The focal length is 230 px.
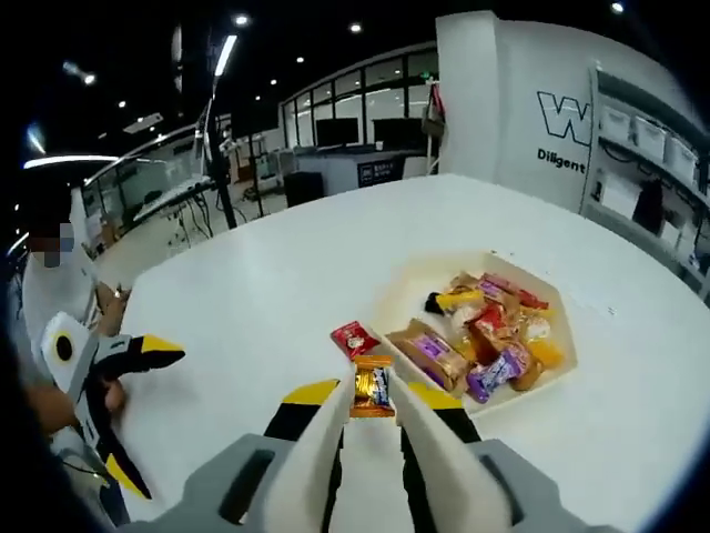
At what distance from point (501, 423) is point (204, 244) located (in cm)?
60.8

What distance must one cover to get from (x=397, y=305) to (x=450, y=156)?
247.9cm

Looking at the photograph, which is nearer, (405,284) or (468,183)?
(405,284)

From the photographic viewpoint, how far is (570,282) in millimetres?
274

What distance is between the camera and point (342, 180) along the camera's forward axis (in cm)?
211.9

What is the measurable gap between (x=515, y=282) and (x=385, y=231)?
0.816ft

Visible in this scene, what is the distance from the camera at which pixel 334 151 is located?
2195 mm

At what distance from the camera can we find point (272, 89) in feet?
11.832

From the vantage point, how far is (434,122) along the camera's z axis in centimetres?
196.8

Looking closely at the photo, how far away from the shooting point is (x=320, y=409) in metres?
0.074

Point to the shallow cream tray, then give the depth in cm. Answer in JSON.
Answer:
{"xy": [563, 333], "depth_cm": 16.8}

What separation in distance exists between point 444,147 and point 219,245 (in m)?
2.462

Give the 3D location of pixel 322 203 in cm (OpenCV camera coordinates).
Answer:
(-12.2, -19.8, 59.4)

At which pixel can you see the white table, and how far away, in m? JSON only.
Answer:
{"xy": [255, 289], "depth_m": 0.299}

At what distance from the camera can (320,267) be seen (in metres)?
0.336

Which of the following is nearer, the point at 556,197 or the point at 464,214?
the point at 464,214

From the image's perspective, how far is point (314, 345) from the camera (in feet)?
0.720

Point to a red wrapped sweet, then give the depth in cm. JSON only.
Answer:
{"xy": [355, 338], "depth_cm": 21.0}

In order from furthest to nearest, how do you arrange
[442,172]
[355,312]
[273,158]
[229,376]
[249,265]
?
[273,158] > [442,172] > [249,265] > [355,312] > [229,376]

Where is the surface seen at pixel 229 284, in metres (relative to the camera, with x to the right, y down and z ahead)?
(-0.209, 0.009, 0.309)

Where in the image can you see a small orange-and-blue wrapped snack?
(372, 388)
